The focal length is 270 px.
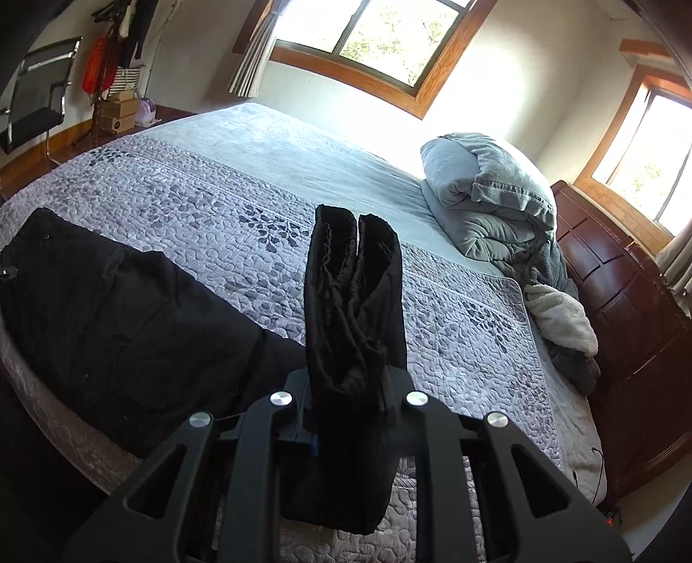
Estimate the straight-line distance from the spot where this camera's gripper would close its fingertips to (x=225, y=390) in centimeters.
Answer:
20.7

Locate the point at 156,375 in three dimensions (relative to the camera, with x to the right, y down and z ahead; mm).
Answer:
(-212, 101, 225)

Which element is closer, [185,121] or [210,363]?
[210,363]

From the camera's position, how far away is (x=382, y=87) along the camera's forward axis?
1.508 m

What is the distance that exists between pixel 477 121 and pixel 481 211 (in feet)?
4.171

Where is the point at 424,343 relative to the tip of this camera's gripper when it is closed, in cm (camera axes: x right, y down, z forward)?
(13.9, 7.2, 33.4)

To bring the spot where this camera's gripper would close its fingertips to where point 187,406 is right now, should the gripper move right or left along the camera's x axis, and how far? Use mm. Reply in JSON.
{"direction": "left", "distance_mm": 174}

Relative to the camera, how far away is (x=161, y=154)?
0.546 meters

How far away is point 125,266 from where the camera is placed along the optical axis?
10.81 inches

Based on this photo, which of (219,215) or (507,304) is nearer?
(219,215)

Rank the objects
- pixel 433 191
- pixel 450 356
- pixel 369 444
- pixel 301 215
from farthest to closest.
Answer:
pixel 433 191, pixel 301 215, pixel 450 356, pixel 369 444

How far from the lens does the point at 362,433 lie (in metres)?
0.078

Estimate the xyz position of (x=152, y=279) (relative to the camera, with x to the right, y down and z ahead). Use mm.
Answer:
(-263, -5, 289)

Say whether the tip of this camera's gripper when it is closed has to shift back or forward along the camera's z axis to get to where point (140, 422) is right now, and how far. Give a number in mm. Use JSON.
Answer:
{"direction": "forward", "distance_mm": 55}

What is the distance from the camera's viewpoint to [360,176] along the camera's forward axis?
102.9cm

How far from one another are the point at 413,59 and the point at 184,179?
1893mm

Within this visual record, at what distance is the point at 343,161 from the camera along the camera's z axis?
107.6cm

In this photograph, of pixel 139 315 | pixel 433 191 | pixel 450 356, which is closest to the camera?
pixel 139 315

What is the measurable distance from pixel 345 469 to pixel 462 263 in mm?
827

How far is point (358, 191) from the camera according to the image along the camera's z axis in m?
0.906

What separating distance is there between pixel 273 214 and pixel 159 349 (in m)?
0.409

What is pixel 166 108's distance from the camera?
1.626 m

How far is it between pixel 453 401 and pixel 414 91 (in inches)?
78.91

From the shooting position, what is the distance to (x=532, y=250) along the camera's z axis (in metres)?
0.880

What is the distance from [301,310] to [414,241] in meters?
0.489

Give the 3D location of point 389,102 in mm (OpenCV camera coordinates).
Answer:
(302, -1303, 1573)

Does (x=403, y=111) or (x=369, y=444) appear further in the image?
(x=403, y=111)
